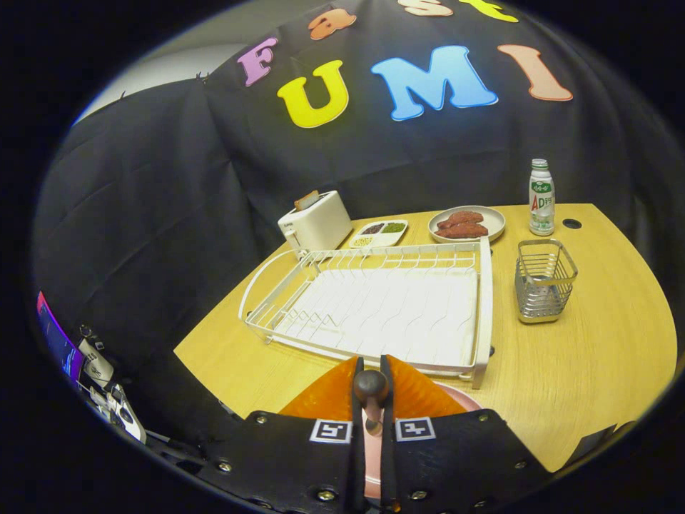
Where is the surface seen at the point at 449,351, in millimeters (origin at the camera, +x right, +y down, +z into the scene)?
(132, 137, 250)

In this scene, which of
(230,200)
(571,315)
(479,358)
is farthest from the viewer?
(230,200)

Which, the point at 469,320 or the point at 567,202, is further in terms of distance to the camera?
the point at 567,202

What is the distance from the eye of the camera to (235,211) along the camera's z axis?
41.33 inches

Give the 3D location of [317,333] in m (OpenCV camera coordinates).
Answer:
(-0.047, 0.149, 0.383)

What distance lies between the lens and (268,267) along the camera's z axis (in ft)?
2.553

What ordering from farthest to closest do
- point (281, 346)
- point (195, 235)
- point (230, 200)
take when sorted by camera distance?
point (230, 200) > point (195, 235) > point (281, 346)

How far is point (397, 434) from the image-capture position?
5.6 cm

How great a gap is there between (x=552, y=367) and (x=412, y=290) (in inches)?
10.82

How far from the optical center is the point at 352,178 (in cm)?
78.7

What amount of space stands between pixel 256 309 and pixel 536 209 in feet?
1.978

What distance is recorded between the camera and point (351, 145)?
28.38 inches

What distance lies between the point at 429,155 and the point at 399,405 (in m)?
0.740

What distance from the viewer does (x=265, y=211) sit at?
42.52 inches

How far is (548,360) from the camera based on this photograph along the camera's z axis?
0.169 meters

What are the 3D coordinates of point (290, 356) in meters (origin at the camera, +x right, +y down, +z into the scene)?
(-0.094, 0.191, 0.358)

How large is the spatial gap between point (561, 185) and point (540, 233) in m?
0.316

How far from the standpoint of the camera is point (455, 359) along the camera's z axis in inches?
9.27

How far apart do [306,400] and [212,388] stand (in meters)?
0.408

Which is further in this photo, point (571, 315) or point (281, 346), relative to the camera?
point (281, 346)

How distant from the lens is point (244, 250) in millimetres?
1108

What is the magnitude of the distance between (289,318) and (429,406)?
0.395 meters

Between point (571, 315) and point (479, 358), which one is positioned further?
point (571, 315)
